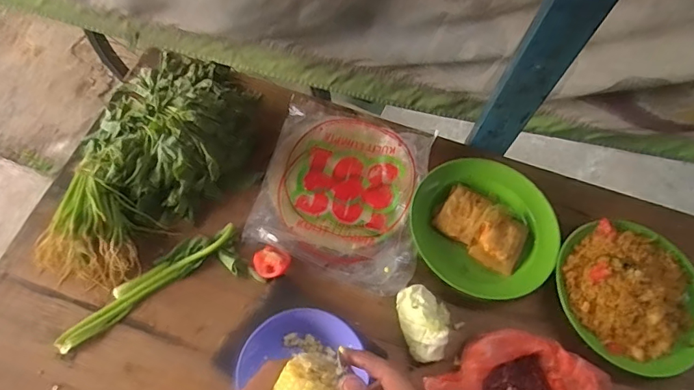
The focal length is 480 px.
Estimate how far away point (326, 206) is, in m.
0.712
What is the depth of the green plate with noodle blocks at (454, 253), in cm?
71.2
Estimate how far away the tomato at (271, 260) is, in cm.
65.1
